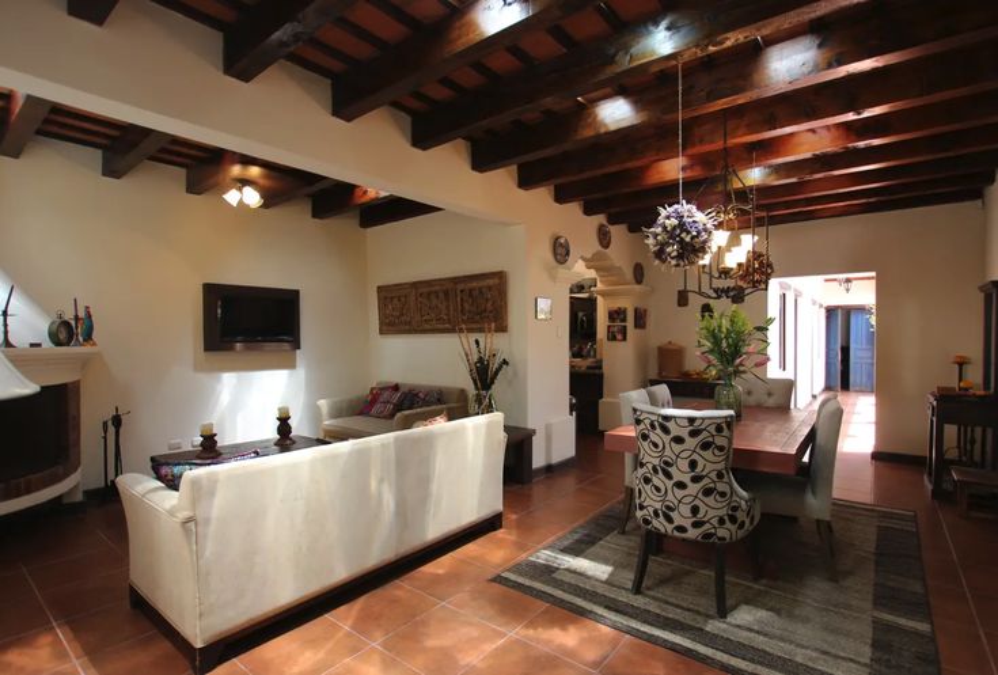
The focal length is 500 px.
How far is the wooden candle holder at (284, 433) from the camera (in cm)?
419.1
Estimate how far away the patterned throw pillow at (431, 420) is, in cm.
321.5
